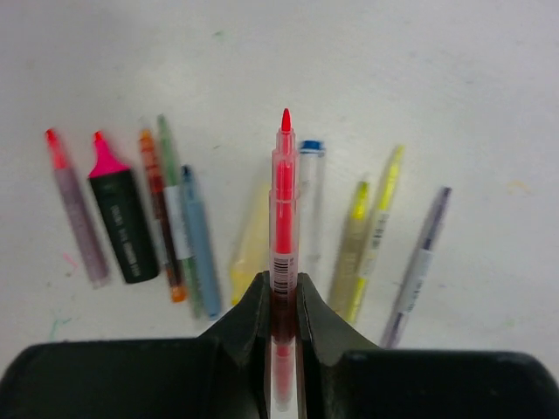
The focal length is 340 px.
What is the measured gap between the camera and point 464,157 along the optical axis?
0.767 feet

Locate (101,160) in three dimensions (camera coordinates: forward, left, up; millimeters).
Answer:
(210, 114, 34)

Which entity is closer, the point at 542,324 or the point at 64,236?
the point at 64,236

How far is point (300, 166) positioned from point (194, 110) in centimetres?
7.7

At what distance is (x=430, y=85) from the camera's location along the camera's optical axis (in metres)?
0.23

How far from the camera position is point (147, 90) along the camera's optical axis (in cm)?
21.7

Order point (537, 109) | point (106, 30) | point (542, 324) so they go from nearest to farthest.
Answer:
point (106, 30) < point (537, 109) < point (542, 324)

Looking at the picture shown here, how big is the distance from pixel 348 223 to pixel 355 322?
72 millimetres

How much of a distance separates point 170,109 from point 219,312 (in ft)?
0.46

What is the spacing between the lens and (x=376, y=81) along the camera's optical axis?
22.3 cm

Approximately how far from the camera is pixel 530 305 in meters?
0.25

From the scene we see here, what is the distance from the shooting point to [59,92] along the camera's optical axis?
21.4 centimetres

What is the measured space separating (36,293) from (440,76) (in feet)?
1.02

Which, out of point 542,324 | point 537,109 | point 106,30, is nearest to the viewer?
point 106,30

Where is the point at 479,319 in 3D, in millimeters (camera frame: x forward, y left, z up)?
(253, -144, -78)

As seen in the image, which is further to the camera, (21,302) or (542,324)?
(542,324)

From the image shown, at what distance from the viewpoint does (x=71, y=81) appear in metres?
0.21

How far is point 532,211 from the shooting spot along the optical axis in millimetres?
242

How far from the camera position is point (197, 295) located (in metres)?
0.23

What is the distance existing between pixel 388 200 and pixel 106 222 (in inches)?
7.21

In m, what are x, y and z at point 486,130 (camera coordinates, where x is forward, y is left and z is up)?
(0.232, -0.136, 0.058)

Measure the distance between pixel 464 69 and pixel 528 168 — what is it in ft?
0.27
